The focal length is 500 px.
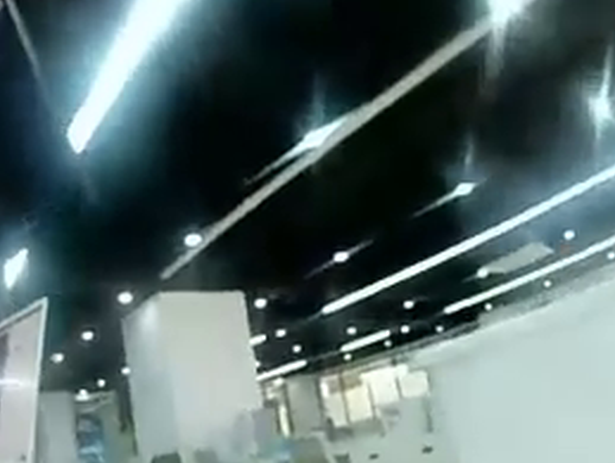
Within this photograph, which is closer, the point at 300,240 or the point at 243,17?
the point at 243,17

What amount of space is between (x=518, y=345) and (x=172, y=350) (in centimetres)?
440.9

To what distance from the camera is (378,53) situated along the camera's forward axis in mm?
2941

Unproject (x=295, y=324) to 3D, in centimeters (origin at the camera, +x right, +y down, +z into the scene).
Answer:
(-12.0, 100.6, 544.0)

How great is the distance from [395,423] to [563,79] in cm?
277.7

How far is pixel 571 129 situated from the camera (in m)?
3.970

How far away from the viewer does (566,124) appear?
12.773 ft

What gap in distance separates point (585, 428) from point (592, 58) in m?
3.533

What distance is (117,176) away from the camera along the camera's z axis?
3.464 m

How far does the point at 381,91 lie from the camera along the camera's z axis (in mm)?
3128

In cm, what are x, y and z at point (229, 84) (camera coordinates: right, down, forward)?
(-44.3, -90.3, 295.2)

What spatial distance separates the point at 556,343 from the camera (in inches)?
22.47

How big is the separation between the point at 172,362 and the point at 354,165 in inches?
97.74

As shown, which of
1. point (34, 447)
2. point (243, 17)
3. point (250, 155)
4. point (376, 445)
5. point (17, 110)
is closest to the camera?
point (34, 447)

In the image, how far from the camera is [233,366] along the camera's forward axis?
15.985ft

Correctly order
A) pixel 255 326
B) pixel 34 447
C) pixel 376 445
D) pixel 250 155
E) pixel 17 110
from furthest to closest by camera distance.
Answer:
1. pixel 255 326
2. pixel 250 155
3. pixel 376 445
4. pixel 17 110
5. pixel 34 447

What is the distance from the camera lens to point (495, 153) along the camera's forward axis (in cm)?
413.9

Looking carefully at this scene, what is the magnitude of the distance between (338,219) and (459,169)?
4.088ft

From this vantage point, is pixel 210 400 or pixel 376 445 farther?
pixel 210 400

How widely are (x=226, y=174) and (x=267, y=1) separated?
1.578m

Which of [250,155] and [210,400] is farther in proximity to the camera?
[210,400]

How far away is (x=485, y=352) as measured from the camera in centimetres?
64.3

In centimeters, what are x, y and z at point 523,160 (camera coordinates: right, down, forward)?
(201.0, -69.0, 431.5)
